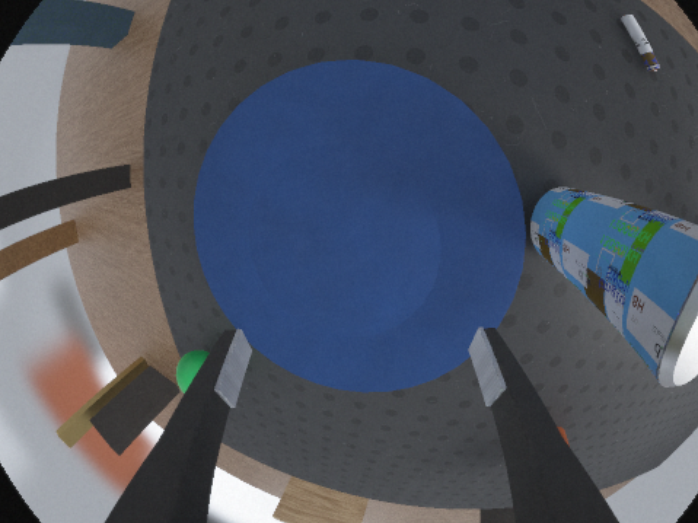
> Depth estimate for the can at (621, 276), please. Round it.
Approximately 0.05 m.
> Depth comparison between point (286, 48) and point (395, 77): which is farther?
That's point (286, 48).
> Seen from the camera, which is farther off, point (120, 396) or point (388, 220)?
Point (120, 396), I'd say.
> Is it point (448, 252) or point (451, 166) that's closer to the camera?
Point (451, 166) sits closer.
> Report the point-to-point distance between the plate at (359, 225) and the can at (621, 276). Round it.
Looks like 0.15 m.
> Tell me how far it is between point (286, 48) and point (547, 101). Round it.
Around 0.19 m, point to point.
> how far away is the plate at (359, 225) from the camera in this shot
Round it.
About 0.17 m from the camera.
